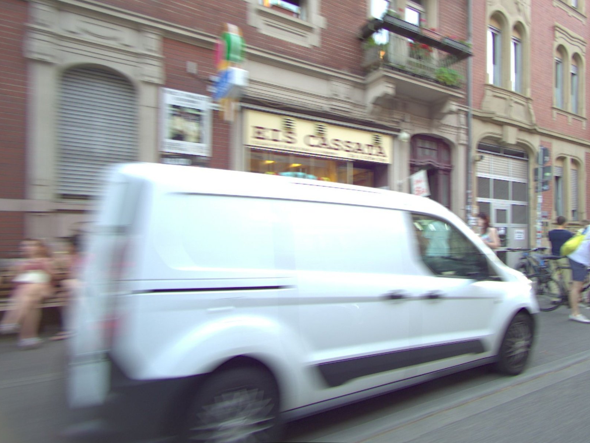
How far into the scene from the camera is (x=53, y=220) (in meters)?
5.20

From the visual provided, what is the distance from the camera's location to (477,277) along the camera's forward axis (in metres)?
3.23

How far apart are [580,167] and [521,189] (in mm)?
3358

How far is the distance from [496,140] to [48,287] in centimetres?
1129

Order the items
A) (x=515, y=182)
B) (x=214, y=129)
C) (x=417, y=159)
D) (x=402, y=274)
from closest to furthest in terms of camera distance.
(x=402, y=274)
(x=214, y=129)
(x=417, y=159)
(x=515, y=182)

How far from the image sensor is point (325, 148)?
7418 millimetres

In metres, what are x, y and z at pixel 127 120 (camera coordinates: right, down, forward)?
(-2.68, -1.55, 5.90)

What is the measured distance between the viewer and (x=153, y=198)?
2.04 m

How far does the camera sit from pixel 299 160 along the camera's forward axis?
26.3 ft

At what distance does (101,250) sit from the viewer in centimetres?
199

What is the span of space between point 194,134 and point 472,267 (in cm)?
475

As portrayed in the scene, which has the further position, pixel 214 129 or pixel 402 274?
pixel 214 129

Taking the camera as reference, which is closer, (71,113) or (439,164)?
(71,113)

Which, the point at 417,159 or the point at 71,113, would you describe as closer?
the point at 71,113

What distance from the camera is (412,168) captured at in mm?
8887

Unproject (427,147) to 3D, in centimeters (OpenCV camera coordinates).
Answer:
(342, -183, 923)

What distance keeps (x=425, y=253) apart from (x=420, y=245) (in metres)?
0.08

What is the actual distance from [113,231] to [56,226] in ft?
13.7

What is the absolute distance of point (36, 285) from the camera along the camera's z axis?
4602 mm

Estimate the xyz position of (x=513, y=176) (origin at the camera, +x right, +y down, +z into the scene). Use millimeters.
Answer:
(6808, -1338, 11134)

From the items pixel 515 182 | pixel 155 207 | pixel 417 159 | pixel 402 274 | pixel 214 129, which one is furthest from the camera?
pixel 515 182

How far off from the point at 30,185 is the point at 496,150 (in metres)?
11.3

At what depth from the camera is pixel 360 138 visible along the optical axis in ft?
25.9
